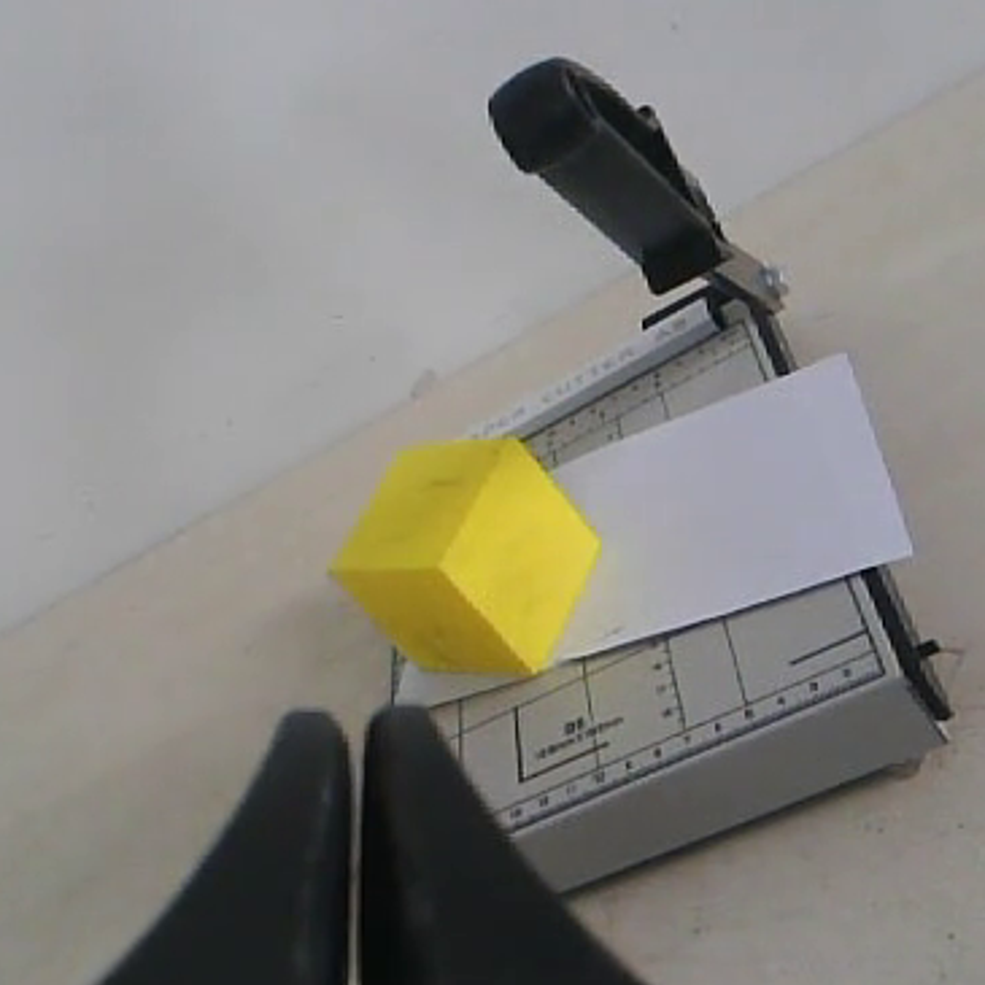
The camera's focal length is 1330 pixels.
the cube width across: 8.3 cm.
